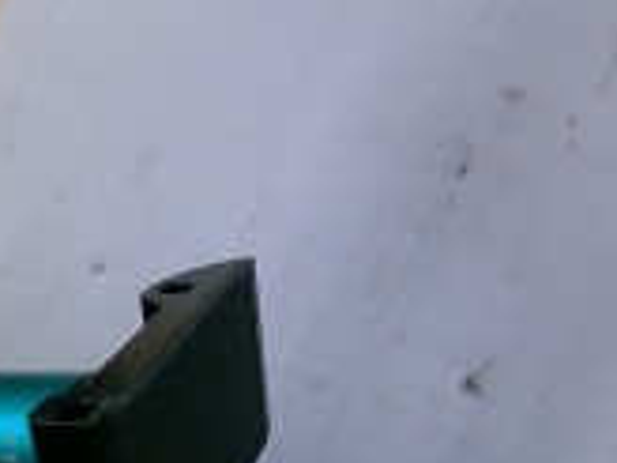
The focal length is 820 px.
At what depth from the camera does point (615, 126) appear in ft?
0.884

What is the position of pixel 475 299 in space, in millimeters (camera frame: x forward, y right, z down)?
(281, 59, 24)

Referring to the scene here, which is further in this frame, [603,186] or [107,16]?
[107,16]

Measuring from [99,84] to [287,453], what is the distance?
0.538 ft

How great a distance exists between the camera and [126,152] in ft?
1.126

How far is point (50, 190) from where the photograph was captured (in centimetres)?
35.5

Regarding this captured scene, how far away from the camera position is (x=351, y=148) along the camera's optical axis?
306 mm

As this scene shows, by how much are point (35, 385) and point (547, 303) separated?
0.213 m

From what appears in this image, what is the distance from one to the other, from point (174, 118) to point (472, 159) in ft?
0.390

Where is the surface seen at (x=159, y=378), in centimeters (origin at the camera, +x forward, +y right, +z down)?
(8.3, -1.4, 1.4)

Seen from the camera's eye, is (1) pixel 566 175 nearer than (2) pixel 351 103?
Yes

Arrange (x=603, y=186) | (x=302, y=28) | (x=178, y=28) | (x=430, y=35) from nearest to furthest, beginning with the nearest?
(x=603, y=186) < (x=430, y=35) < (x=302, y=28) < (x=178, y=28)

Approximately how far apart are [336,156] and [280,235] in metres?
0.036

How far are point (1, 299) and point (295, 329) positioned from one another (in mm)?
126

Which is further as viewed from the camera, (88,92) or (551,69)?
(88,92)

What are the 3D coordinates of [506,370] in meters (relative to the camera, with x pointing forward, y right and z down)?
(0.274, 0.068, 0.048)

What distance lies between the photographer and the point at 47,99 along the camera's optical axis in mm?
360

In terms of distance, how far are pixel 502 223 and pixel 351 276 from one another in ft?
0.191

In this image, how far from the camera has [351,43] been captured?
0.312 metres

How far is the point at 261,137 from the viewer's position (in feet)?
1.054

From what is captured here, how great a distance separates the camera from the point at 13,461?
8.3cm

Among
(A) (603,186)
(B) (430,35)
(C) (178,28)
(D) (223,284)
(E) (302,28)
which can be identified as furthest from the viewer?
(C) (178,28)

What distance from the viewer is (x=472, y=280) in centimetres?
28.2
